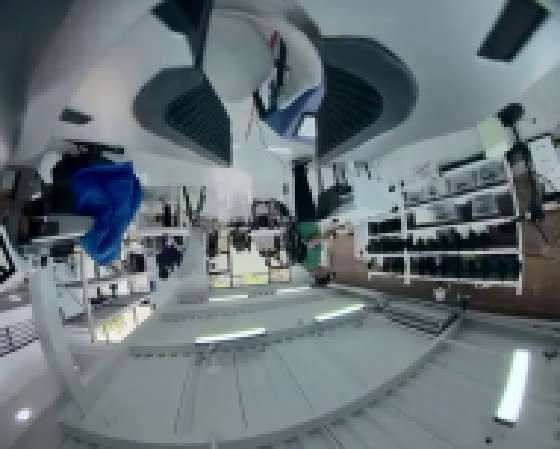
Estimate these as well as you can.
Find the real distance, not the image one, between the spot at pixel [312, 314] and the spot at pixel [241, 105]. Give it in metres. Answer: It's about 4.29 m.
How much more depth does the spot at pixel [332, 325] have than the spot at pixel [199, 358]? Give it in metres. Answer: Around 1.06 m deeper.
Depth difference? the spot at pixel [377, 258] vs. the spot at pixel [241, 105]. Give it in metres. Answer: 2.28 m.
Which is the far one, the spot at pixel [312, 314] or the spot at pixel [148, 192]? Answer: The spot at pixel [312, 314] is farther.
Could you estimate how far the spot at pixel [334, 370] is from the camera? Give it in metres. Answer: Around 1.76 m.
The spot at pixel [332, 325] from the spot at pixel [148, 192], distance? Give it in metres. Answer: I get 4.43 m.
